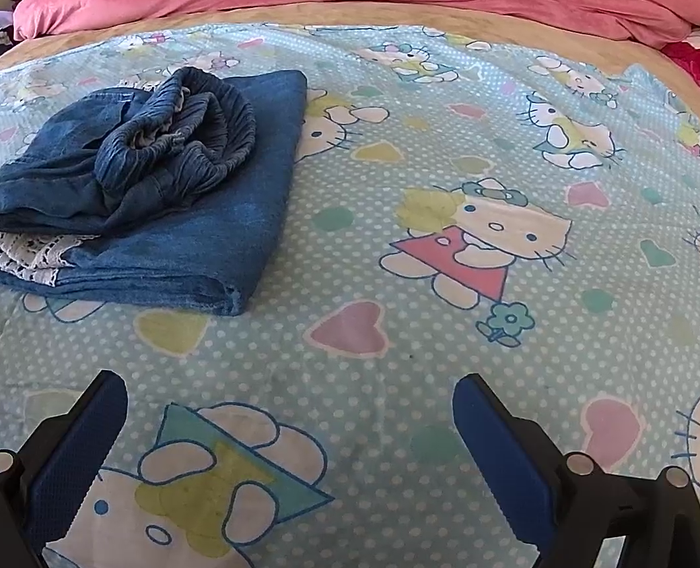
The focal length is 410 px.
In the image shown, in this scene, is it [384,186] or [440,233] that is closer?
[440,233]

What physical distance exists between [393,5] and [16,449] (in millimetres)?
768

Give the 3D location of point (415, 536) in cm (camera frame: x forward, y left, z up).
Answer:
(11.7, -2.5, -8.5)

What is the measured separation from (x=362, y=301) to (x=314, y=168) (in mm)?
110

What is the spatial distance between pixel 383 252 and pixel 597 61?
600mm

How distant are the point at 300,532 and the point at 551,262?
6.63 inches

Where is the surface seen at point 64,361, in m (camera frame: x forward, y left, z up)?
(0.149, 0.128, -0.037)

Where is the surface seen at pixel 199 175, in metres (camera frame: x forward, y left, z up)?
(0.196, 0.077, 0.057)

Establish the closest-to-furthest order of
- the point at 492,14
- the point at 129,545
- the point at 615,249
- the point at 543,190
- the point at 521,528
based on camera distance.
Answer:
the point at 521,528 → the point at 129,545 → the point at 615,249 → the point at 543,190 → the point at 492,14

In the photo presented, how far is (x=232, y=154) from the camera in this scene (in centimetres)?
21.6

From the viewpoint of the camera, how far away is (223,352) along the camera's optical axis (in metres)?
0.157

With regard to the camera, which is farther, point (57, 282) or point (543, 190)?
point (543, 190)

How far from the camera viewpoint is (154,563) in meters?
0.108

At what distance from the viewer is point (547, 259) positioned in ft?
0.633

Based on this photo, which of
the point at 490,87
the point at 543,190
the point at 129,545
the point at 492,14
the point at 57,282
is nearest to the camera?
the point at 129,545

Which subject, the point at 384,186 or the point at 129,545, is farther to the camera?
the point at 384,186

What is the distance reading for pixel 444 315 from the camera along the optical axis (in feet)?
0.550

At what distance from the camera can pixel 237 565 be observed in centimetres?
11.1

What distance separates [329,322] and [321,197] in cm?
8.8

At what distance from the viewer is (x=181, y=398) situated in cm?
14.4

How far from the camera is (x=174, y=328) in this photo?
0.164 metres

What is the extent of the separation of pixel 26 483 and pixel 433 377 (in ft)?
0.440

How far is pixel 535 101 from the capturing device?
12.19 inches
